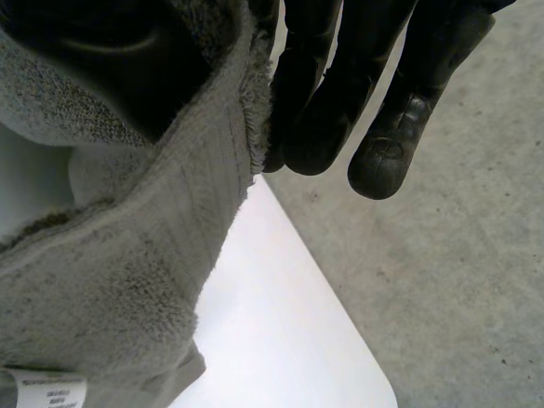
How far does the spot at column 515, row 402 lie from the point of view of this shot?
The camera is 66.0 centimeters from the spot at column 515, row 402.
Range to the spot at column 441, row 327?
Looks like 69.7 centimeters.
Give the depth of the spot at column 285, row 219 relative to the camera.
Depth: 78.6 centimeters.
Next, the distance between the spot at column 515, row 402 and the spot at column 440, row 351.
~13.9 centimeters
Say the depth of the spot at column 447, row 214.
It's roughly 66.7 centimeters from the lens.
